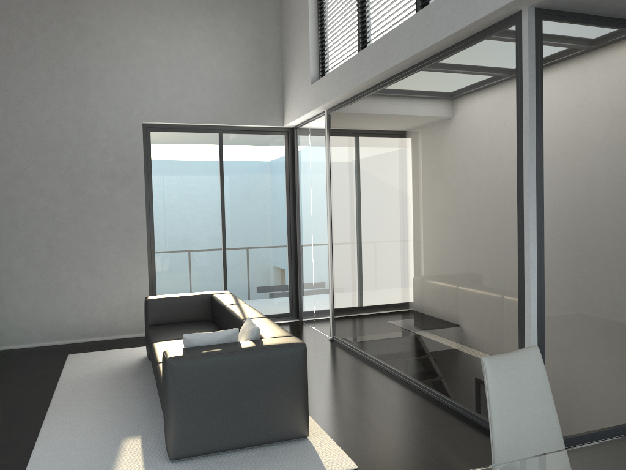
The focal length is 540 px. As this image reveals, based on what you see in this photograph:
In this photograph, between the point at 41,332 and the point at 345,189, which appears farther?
the point at 41,332

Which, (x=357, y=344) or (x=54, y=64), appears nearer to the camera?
(x=357, y=344)

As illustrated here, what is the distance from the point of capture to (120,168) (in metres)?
6.74

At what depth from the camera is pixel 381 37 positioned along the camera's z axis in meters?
5.00

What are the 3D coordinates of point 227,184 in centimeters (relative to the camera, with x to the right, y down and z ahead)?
(-116, -68, 733)

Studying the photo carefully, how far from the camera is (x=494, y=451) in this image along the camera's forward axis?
1.95m

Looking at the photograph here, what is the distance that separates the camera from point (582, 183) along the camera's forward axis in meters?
3.39

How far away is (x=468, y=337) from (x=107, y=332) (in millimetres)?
4682

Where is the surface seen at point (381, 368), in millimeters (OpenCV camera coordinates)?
(661, 1284, 5210)

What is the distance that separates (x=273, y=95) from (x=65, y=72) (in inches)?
102

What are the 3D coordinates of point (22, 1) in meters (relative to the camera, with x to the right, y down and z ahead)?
(-3.38, -2.72, 6.32)

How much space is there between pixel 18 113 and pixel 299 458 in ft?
17.4

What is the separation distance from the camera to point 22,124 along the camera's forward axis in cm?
636

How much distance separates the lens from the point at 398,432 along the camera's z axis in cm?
371

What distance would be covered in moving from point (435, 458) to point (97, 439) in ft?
7.39

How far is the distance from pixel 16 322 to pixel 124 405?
9.45ft

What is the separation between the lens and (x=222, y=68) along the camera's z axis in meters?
7.13

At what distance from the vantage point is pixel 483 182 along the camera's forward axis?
366cm

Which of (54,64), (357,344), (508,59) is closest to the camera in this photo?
(508,59)

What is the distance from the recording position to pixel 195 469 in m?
3.23

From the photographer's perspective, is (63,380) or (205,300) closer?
(63,380)

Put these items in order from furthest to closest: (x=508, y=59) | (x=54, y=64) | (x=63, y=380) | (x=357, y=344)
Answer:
(x=54, y=64), (x=357, y=344), (x=63, y=380), (x=508, y=59)

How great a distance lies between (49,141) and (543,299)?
18.8 ft
